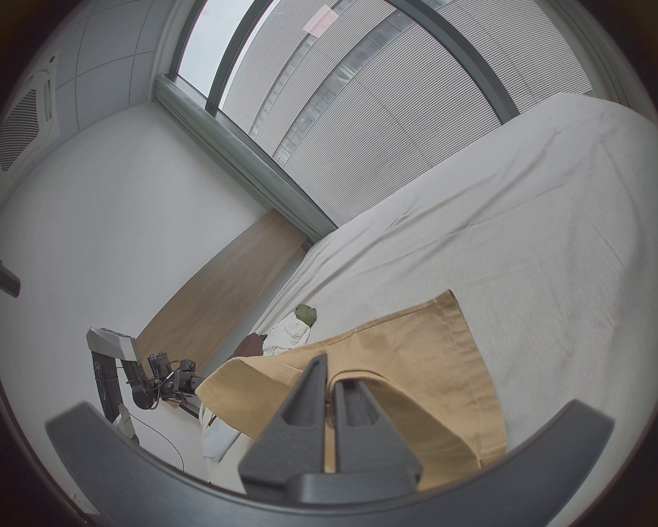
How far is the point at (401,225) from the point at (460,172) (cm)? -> Roughly 29.5 centimetres.
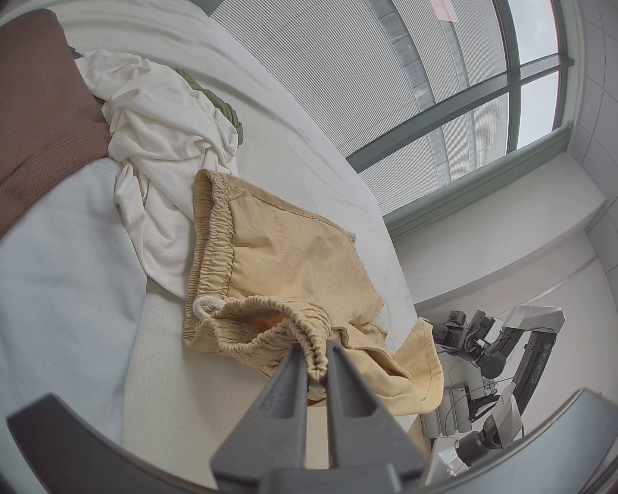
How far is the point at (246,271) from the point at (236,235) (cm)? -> Roughly 3.6 centimetres.
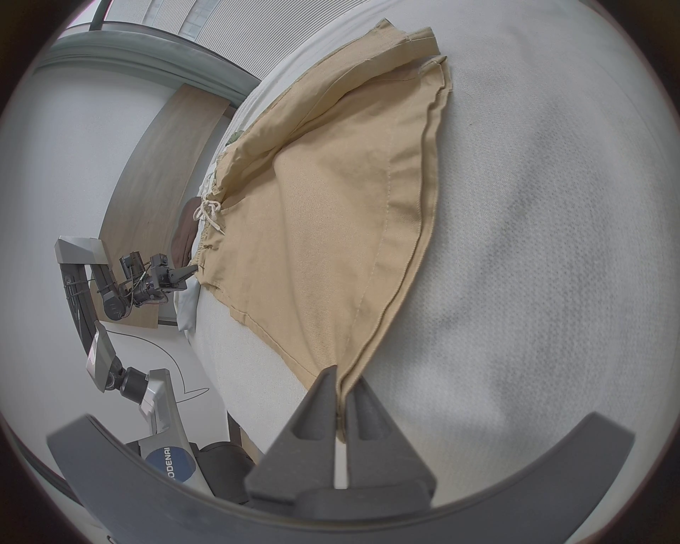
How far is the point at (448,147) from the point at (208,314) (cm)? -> Roughly 41.2 centimetres.
